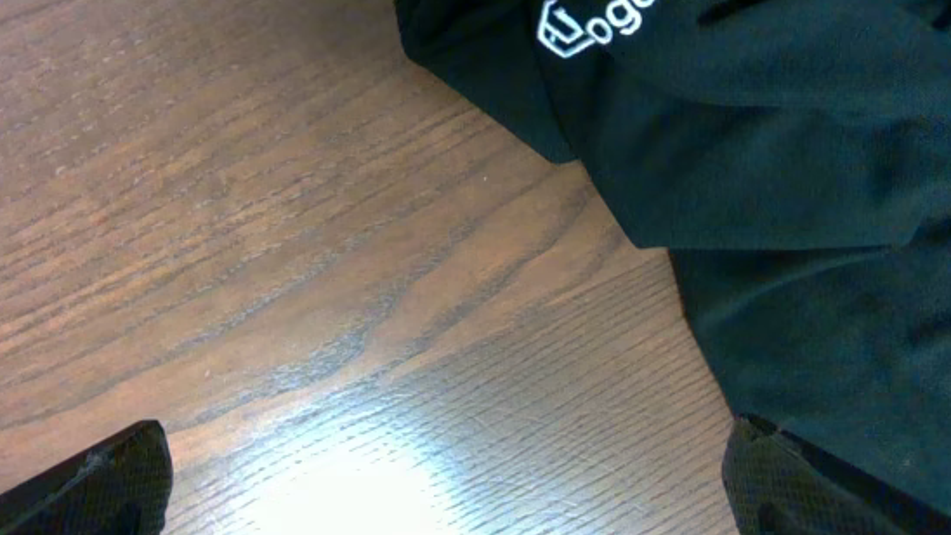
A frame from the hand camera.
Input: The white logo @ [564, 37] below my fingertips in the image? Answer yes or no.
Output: No.
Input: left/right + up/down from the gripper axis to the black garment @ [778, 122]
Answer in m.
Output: 0.123 meters to the right; 0.031 meters up.
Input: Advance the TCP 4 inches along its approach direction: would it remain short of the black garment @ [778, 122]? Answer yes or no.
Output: Yes.
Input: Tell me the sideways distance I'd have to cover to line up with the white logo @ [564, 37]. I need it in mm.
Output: 43 millimeters to the right.
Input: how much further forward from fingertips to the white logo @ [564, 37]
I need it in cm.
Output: 14.3 centimeters.
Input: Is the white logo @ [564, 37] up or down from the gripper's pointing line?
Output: Up.
